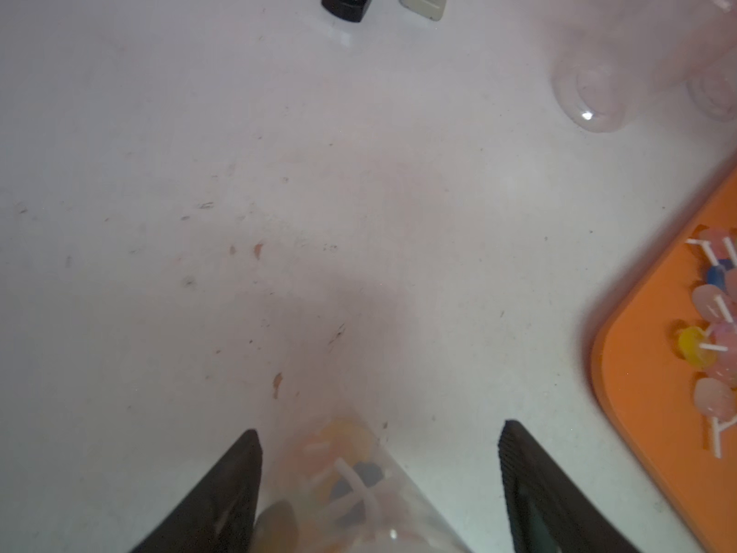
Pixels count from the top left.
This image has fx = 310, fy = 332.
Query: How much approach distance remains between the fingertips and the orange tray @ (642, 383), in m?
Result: 0.072 m
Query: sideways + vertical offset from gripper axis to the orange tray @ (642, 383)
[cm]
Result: 16.1 cm right, 4.9 cm down
